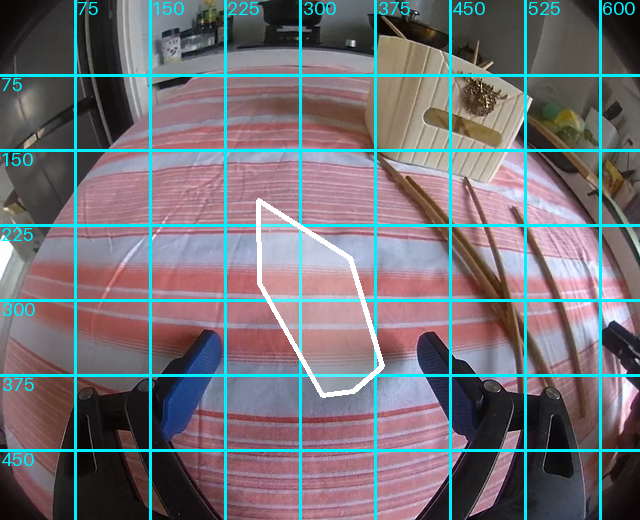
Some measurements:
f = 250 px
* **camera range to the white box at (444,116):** 0.178 metres
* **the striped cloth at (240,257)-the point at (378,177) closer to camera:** The striped cloth at (240,257)
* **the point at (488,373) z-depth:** 0.111 metres
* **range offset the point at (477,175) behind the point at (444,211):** 0.038 metres
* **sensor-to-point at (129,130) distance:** 0.250 metres
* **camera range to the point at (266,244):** 0.150 metres
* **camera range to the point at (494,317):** 0.134 metres
